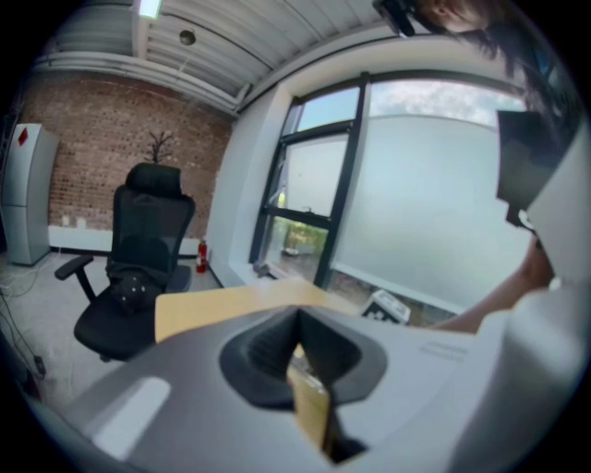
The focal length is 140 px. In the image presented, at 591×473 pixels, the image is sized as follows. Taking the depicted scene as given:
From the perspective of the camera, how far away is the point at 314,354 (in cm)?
7.8

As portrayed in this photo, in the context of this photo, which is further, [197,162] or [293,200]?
[197,162]

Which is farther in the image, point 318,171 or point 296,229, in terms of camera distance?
point 296,229

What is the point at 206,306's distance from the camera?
0.338 meters

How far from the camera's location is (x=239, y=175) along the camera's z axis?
1.451 metres

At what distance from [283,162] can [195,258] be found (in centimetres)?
207.0

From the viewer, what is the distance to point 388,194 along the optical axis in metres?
0.830

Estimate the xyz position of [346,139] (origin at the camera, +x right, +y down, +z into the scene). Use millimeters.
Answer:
(432, -848, 1024)

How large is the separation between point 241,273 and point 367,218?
3.966 feet

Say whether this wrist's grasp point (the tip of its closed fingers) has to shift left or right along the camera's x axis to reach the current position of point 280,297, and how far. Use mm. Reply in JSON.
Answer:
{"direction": "left", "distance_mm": 70}

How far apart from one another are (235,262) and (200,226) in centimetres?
117.6

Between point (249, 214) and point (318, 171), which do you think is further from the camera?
point (249, 214)

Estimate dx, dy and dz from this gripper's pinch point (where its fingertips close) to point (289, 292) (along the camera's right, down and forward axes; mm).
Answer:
(-38, 175, 440)

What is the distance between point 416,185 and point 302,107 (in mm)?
1703

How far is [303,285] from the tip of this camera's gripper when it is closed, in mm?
559

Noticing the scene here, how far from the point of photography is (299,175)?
54.54 inches

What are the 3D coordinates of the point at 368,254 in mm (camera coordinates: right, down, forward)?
(498, 122, 897)

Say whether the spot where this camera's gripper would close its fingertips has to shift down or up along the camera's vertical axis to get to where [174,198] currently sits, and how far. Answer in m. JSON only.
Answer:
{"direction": "up", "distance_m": 0.274}

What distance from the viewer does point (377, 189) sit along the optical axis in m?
0.880

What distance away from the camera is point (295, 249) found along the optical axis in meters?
1.431

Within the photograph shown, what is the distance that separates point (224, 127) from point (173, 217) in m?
2.206

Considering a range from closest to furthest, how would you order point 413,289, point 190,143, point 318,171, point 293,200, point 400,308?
point 400,308 → point 413,289 → point 318,171 → point 293,200 → point 190,143

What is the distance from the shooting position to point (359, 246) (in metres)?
0.942

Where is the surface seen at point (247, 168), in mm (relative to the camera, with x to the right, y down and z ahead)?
(-529, -729, 1352)

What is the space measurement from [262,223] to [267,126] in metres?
1.124

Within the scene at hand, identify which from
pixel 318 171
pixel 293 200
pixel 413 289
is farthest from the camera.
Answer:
pixel 293 200

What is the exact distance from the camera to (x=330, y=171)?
1158mm
